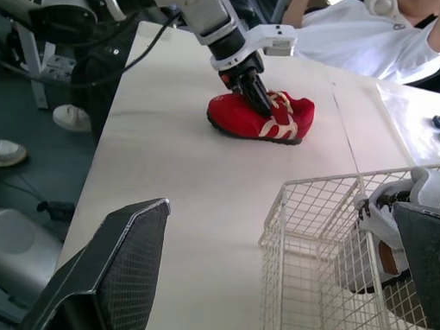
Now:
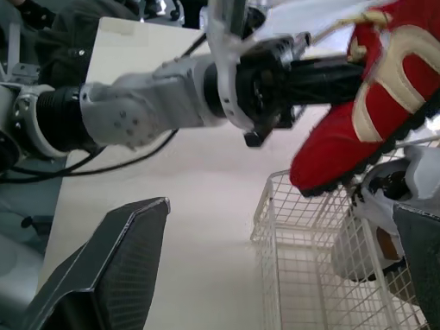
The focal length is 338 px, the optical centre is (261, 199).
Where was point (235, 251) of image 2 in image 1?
[244, 252]
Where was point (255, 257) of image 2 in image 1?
[262, 260]
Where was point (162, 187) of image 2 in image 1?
[182, 185]
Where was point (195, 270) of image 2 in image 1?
[204, 265]
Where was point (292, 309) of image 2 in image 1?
[291, 312]
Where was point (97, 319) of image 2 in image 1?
on the gripper
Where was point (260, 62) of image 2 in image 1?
moved
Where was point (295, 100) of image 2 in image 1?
moved
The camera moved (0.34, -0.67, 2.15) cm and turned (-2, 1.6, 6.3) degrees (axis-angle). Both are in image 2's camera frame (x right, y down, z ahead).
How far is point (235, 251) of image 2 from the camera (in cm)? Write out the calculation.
Match in image 1: (244, 252)
Lens distortion: small
Corrected for the turn = (244, 252) rotated by (2, -1.6, -6.3) degrees = (240, 242)
Shift in y = 242 − 251 = -9 px, too small to triangulate
Depth ≈ 36.1 cm
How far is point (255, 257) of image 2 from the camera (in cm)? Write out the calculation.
Match in image 1: (262, 260)
Lens distortion: small
Corrected for the turn = (262, 260) rotated by (2, -1.6, -6.3) degrees = (259, 248)
Shift in y = 248 − 257 = -9 px, too small to triangulate
Depth ≈ 36.1 cm
